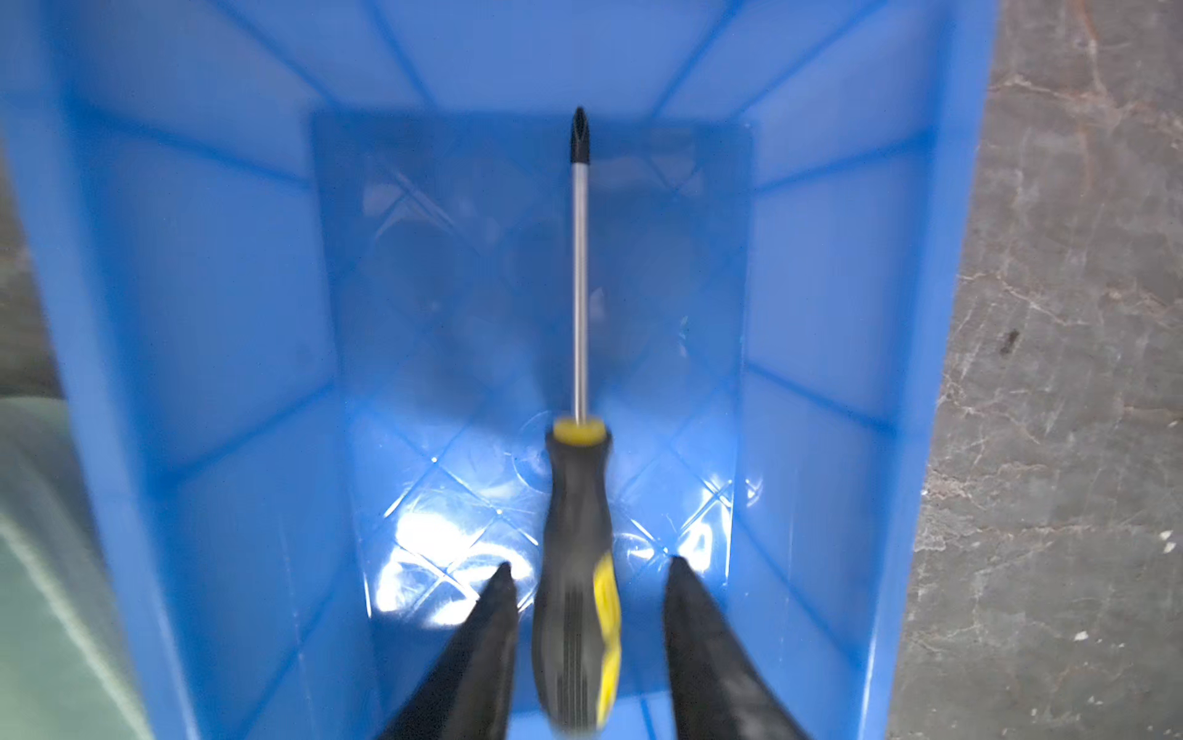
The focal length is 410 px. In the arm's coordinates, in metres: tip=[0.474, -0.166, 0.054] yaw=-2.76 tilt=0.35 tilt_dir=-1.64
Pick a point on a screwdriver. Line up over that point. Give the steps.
Screwdriver: pixel (577, 544)
Spot straight below the gripper: (580, 571)
Offset right in the image ≈ -0.001 m
Offset up in the image ≈ 0.007 m
Image right, in the arm's axes = (cos(yaw), sin(yaw)) = (cos(-2.76), sin(-2.76)) = (-0.928, -0.372)
Image up, in the arm's axes = (-sin(yaw), cos(yaw)) = (0.372, -0.928)
Move = offset right × image right + offset up × image up = -0.001 × (-0.928, -0.372) + 0.007 × (0.372, -0.928) = (0.004, -0.006) m
New position = tip + move = (0.474, -0.166) + (0.004, -0.006) = (0.478, -0.172) m
Length of the move = √(0.004² + (-0.006)²) = 0.007 m
Lined up to begin with (within 0.02 m)? 0.007 < 0.02, so yes
